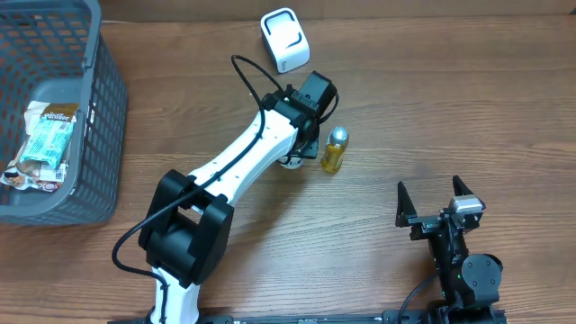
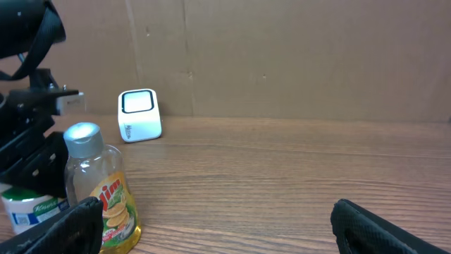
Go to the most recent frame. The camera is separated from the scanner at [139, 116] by 51.2cm.
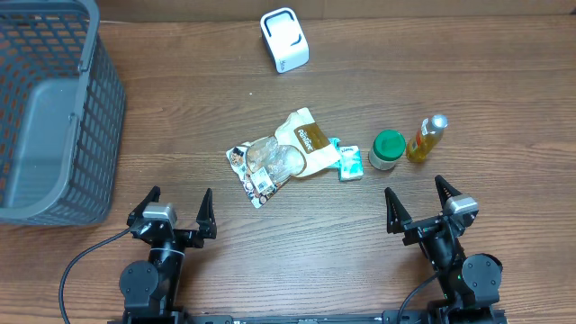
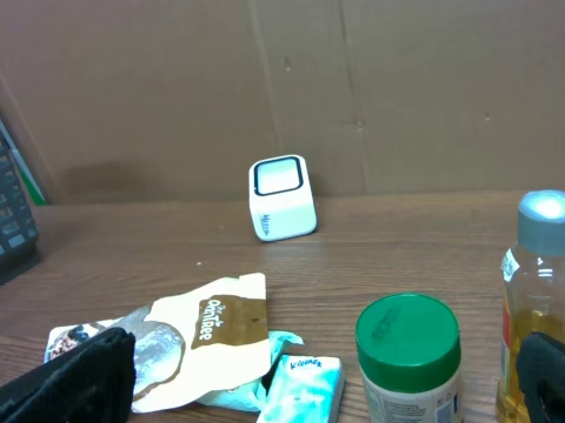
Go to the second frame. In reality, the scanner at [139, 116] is 8.8cm wide.
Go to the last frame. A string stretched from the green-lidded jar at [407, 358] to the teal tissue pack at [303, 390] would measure 10.1cm.
